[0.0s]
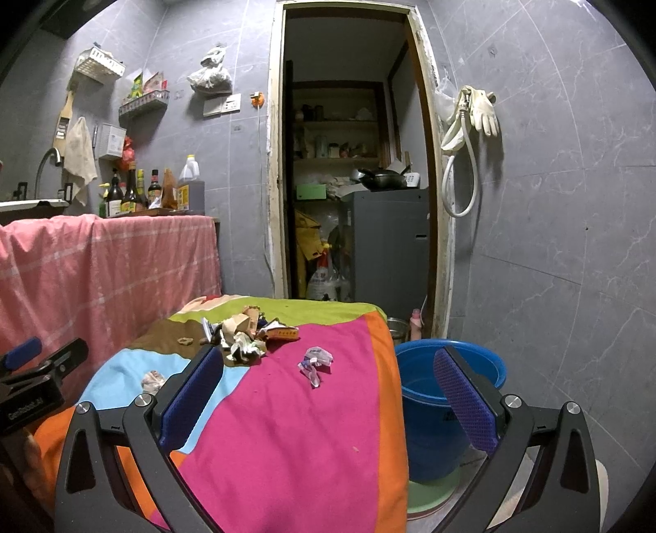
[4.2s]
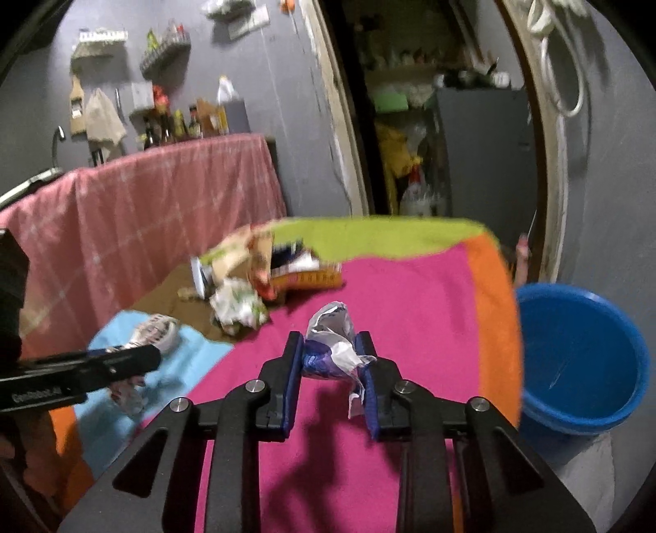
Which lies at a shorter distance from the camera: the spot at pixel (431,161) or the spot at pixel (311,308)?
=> spot at pixel (311,308)
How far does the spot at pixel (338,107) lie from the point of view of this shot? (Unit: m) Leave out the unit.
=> 0.650
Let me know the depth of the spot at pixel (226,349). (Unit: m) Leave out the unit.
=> 0.182
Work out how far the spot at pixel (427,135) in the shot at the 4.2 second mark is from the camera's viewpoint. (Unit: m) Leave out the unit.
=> 1.315
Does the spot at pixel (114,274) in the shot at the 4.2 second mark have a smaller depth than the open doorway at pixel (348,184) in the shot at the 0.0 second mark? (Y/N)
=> Y
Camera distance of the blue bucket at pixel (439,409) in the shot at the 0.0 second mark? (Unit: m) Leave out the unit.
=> 0.338
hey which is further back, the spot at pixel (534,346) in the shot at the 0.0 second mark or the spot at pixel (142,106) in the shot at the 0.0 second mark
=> spot at pixel (142,106) in the shot at the 0.0 second mark
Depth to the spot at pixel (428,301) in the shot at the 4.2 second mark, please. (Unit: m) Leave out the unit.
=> 0.176
